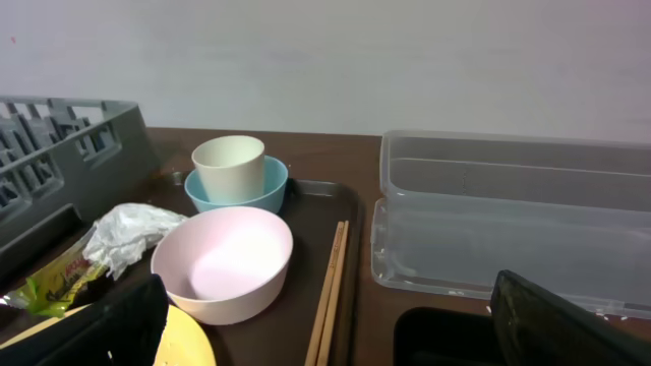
(1) What's the z-distance of the chopsticks @ (331, 285) from the camera? A rough figure will do. Reply in plain English.
Solution: Estimated at 300 millimeters.
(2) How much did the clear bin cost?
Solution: Can't tell from a photo
(3) What distance is the bowl @ (225, 265) from the camera at? A rough figure will do. Reply in plain English.
Solution: Approximately 325 millimeters.
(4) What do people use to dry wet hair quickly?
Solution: A hair dryer
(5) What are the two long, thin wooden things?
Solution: A pair of chopsticks
(6) Need the closer of the point at (408, 281) and the point at (164, 140) to the camera. Reply in plain English.
Solution: The point at (408, 281).
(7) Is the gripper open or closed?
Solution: The gripper is open.
